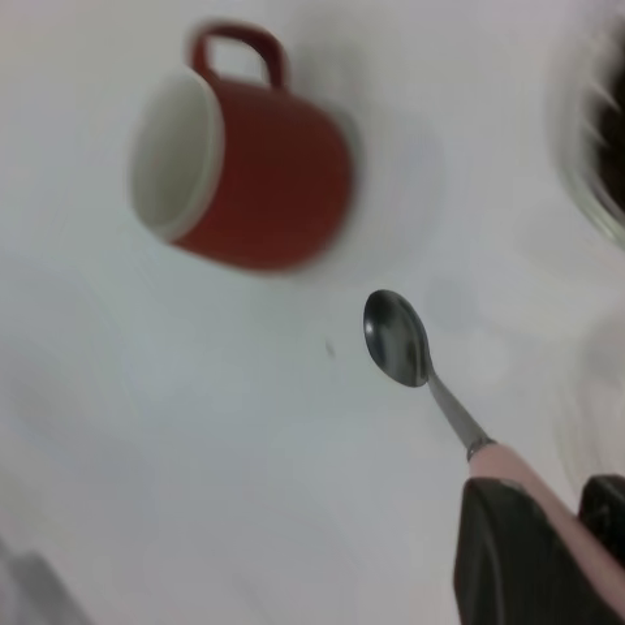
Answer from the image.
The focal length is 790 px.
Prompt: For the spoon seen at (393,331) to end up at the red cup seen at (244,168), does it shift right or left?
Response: Left.

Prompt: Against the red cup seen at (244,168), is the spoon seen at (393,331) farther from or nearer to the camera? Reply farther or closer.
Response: Closer.

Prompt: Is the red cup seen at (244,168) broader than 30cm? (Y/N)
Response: N.

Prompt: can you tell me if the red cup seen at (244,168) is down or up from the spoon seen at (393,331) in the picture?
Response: Up.

